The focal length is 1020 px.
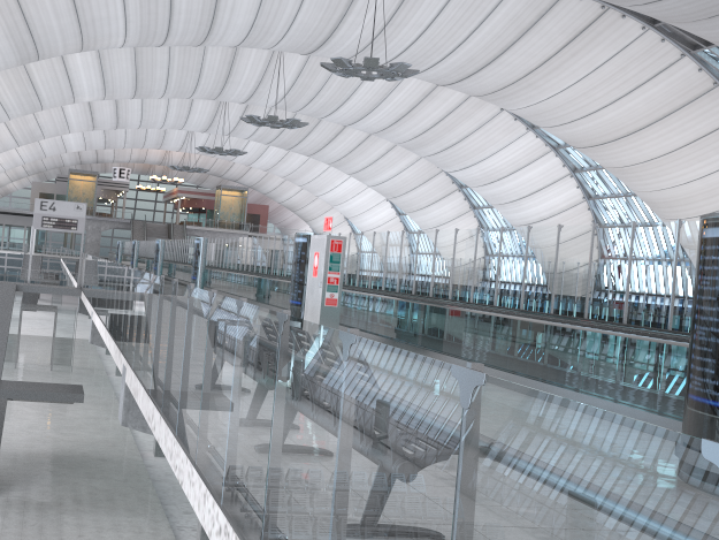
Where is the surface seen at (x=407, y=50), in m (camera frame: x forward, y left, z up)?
(48.71, -2.28, 10.45)

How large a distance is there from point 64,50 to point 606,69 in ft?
82.3

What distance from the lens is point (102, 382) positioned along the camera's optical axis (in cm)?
4687

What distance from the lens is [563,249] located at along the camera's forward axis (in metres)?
15.0

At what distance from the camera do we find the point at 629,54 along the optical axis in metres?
47.1

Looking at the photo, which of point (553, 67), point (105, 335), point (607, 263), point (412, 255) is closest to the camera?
point (607, 263)

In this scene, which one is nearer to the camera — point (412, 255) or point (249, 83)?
point (412, 255)

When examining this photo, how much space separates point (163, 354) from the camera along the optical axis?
8.13 m

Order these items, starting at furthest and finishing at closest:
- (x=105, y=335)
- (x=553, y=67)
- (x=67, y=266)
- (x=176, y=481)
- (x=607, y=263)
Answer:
(x=67, y=266) → (x=553, y=67) → (x=176, y=481) → (x=105, y=335) → (x=607, y=263)

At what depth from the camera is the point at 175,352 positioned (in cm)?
744

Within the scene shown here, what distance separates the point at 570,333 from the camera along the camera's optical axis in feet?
37.9

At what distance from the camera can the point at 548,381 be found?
1193 centimetres

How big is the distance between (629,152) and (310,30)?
58.2 ft

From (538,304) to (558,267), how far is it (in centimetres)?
76

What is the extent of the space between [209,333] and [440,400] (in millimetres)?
3628

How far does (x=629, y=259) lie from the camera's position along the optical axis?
1330 cm

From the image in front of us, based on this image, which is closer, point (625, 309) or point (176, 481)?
point (625, 309)

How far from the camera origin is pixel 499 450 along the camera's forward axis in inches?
86.1

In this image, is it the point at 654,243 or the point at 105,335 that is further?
the point at 105,335

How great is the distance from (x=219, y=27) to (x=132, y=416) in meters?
36.9

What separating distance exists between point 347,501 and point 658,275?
1026cm

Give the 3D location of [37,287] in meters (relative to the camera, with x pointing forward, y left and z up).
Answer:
(29.05, 9.37, -0.51)

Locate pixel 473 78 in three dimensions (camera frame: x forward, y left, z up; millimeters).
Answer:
(50986, -5597, 9451)
